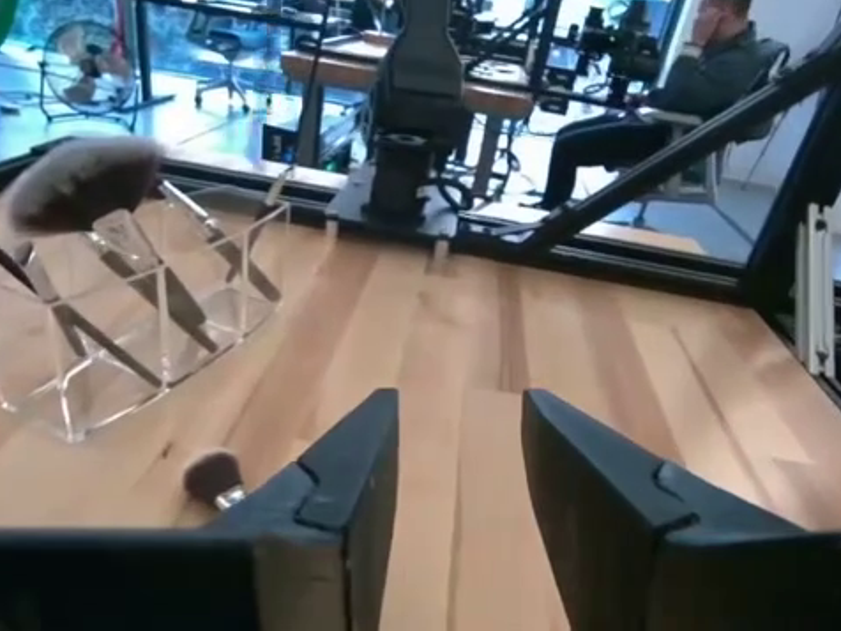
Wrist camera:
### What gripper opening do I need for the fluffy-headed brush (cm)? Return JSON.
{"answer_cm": 4.4}

